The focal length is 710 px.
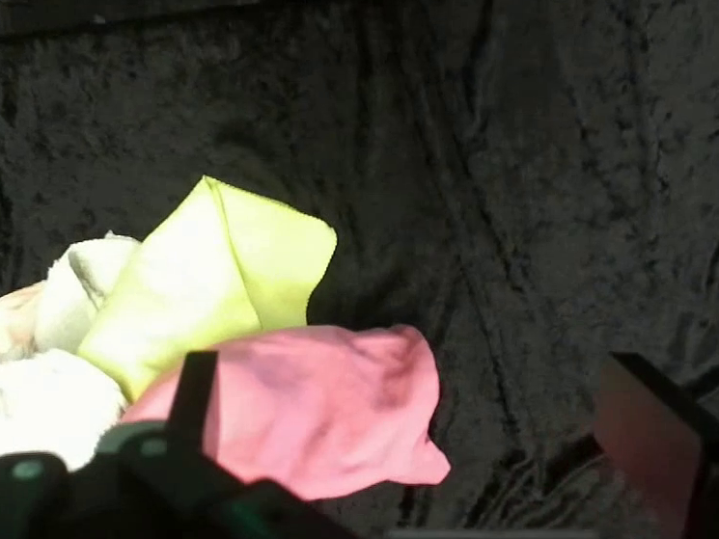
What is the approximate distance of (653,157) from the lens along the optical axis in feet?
1.68

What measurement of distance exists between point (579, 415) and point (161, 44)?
401 mm

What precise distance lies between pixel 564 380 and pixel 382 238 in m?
0.18

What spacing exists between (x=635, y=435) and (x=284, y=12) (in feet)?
1.21

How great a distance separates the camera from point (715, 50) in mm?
499

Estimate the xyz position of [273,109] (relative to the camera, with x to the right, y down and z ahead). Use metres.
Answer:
(-0.056, -0.104, 0.458)

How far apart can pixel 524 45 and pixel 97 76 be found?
27.5 centimetres

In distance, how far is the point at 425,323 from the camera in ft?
1.69

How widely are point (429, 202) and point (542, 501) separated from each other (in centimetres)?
25.9

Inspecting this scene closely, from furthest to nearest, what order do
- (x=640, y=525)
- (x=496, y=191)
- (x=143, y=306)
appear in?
(x=640, y=525) > (x=496, y=191) > (x=143, y=306)

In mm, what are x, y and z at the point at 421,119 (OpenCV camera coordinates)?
(40, -99, 476)

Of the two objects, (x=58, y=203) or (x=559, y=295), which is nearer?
(x=58, y=203)

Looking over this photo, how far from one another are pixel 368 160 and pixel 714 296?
276mm

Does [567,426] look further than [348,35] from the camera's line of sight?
Yes

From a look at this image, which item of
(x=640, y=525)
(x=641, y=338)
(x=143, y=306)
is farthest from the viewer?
(x=640, y=525)

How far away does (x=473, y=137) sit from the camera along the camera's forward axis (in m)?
0.48

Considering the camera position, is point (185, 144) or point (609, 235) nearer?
point (185, 144)

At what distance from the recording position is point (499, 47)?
0.47m

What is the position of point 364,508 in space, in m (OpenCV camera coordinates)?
(0.003, 0.185, 0.548)

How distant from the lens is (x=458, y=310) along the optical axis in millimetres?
517

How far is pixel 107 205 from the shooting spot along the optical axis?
45.5cm

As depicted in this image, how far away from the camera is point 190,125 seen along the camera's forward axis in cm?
45.1

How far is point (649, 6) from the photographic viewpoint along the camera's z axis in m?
0.48
